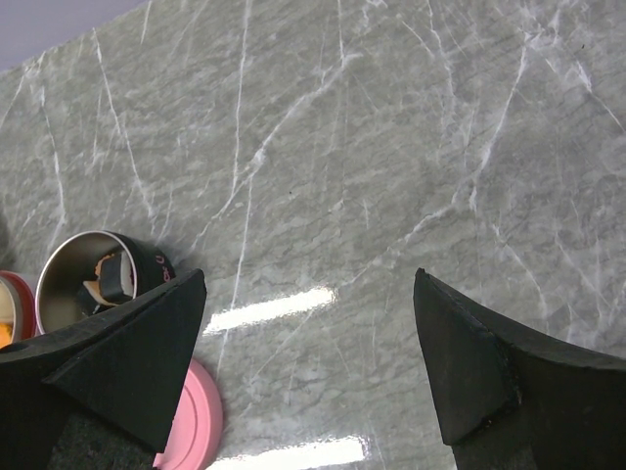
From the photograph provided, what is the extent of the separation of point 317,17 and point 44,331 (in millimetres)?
424

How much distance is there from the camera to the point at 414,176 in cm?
35.7

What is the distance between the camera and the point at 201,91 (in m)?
0.45

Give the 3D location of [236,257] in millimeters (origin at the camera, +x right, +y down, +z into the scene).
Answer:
(-85, 24, 390)

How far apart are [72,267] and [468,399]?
1.343ft

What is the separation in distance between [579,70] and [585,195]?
114mm

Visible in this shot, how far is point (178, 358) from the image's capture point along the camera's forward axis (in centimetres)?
12.1

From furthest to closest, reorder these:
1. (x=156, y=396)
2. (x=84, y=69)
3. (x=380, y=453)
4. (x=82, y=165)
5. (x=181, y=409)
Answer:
(x=84, y=69)
(x=82, y=165)
(x=181, y=409)
(x=380, y=453)
(x=156, y=396)

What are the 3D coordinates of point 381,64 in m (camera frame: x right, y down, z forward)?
(0.062, -0.172, 0.390)

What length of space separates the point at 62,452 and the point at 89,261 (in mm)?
373

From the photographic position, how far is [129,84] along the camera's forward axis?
47.9 cm

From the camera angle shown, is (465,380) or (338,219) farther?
(338,219)

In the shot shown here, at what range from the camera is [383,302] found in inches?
13.43

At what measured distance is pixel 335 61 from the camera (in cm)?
40.5

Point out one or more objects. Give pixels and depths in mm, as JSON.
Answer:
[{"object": "pink lid", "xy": [196, 421], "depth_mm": 346}]

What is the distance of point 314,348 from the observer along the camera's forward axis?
1.147 ft

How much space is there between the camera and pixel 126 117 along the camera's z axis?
0.47 metres

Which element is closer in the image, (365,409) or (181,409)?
(365,409)
